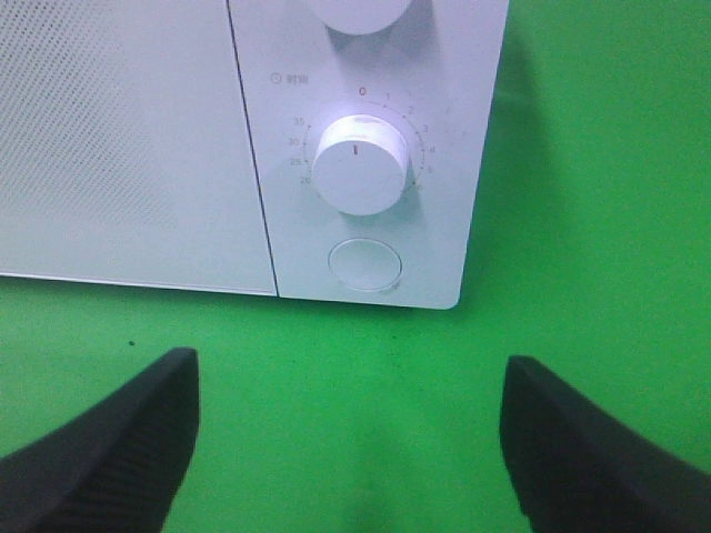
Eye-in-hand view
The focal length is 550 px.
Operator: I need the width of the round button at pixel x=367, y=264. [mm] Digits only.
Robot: 35
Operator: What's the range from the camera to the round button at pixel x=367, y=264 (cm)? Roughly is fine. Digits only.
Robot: 26
